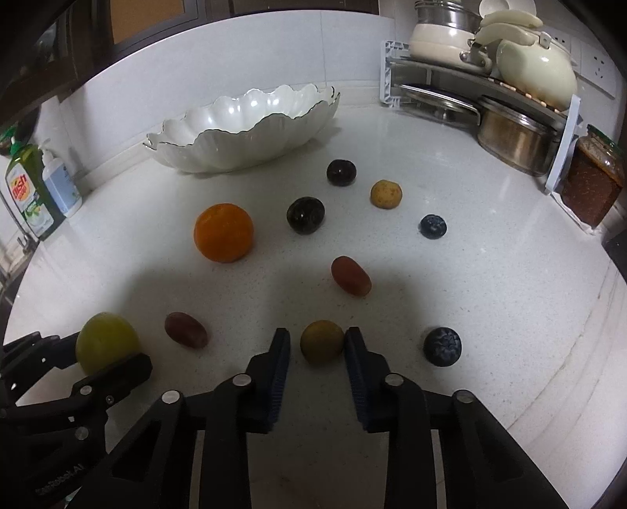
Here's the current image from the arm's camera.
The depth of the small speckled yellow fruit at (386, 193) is 187 mm.
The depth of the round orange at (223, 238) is 152 mm.
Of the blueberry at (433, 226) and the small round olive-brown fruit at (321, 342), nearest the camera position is the small round olive-brown fruit.
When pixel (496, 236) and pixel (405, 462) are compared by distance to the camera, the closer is pixel (405, 462).
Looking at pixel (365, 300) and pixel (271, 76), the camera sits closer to pixel (365, 300).
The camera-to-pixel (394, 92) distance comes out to 417 mm.
